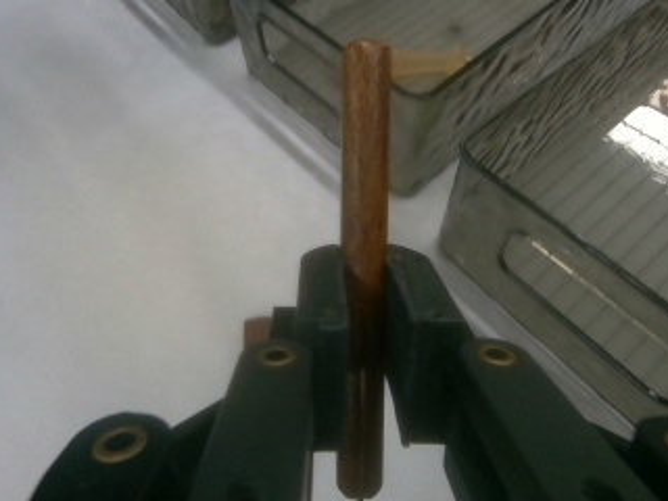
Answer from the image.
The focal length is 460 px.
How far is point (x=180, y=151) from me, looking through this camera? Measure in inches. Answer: About 11.0 inches
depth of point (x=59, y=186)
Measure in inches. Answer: About 10.6 inches
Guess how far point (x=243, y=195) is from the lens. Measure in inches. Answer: About 10.3 inches
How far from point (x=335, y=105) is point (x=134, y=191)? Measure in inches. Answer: About 5.1 inches
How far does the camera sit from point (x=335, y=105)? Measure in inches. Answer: About 9.6 inches
